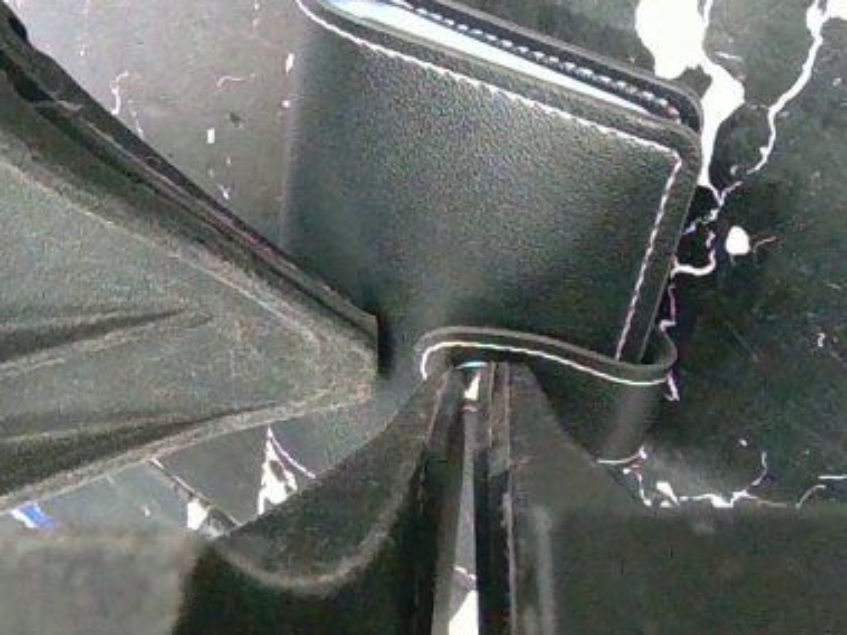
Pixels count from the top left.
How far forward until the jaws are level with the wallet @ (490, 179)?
1.8 cm ahead.
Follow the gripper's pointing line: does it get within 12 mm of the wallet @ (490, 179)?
no
